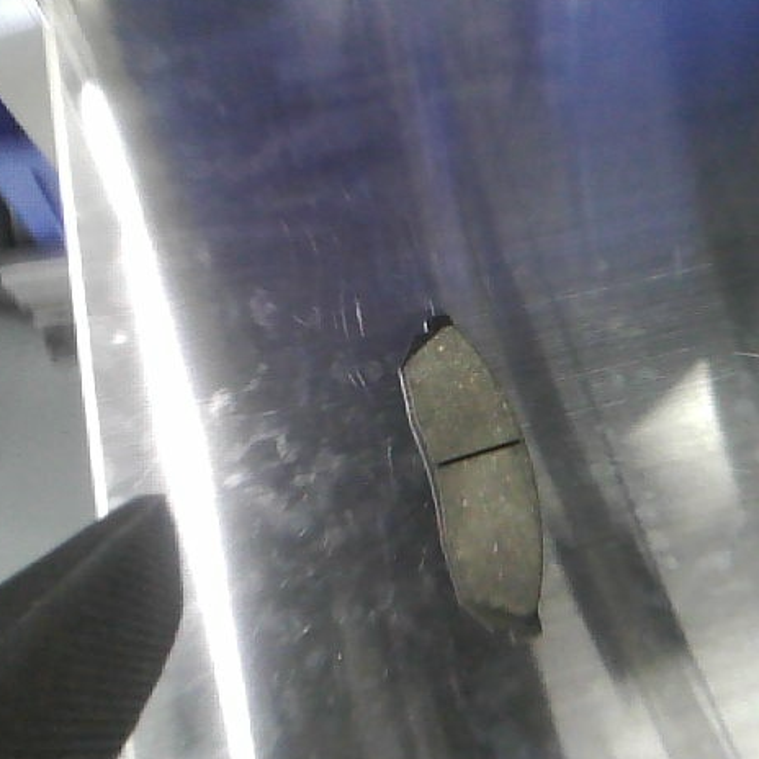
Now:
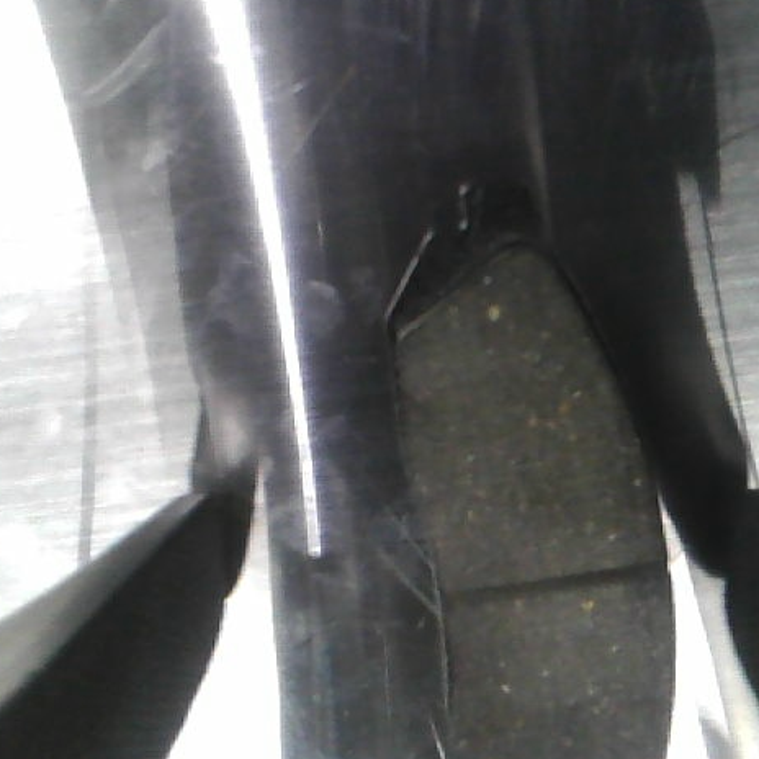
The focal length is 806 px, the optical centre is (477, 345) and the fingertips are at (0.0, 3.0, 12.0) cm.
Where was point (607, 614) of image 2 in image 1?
[502, 463]
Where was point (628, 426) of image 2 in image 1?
[498, 380]
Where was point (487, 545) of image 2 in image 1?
[449, 439]
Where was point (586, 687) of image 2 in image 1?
[499, 498]
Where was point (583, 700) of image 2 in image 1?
[499, 504]
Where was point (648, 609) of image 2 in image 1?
[518, 458]
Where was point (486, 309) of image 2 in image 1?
[437, 347]
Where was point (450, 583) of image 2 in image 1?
[436, 457]
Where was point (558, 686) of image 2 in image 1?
[487, 499]
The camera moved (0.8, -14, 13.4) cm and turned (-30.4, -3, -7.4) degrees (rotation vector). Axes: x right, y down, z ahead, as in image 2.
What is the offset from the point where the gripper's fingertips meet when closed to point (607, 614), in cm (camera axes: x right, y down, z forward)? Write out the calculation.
In image 1: (502, 463)
Lens distortion: small
Without the rotation = (502, 463) rotated by (30.4, 3, 7.4) degrees = (561, 25)
Parallax in y = 25 − 614 = -589 px
Pixels from centre = 25 − 345 = -320 px
Depth = (focal length × move down − pixels from centre × move ahead) / parallax = (806 × (-14) − (-320) × 13.4) / (-589) = (-11284 − (-4288)) / (-589) = -6996 / (-589) = 11.9 cm
Right of the camera = (x − centre x) × depth / focal length = (607 − 477) × 11.9 / 806 = 1.9 cm
Down from the camera = (y − centre y) × depth / focal length = (614 − 345) × 11.9 / 806 = 4.0 cm
From the fingertips = (right, down, depth) − fingertips = (1.9, 4.0, 11.9) − (0.0, 3.0, 12.0) = (1.9, 1.0, -0.1) cm
If I closed now, would that point be between the fingertips? yes
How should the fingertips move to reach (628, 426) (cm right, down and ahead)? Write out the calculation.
In image 1: (498, 380)
Lens distortion: small
Without the rotation = (498, 380) rotated by (30.4, 3, 7.4) degrees = (572, -75)
Parallax in y = -75 − 426 = -501 px
Pixels from centre = -75 − 345 = -420 px
Depth = (focal length × move down − pixels from centre × move ahead) / parallax = (806 × (-14) − (-420) × 13.4) / (-501) = (-11284 − (-5628)) / (-501) = -5656 / (-501) = 11.3 cm
Right of the camera = (x − centre x) × depth / focal length = (628 − 477) × 11.3 / 806 = 2.1 cm
Down from the camera = (y − centre y) × depth / focal length = (426 − 345) × 11.3 / 806 = 1.1 cm
From the fingertips = (right, down, depth) − fingertips = (2.1, 1.1, 11.3) − (0.0, 3.0, 12.0) = (2.1, -1.9, -0.7) cm
If I closed now, would that point be between the fingertips? no
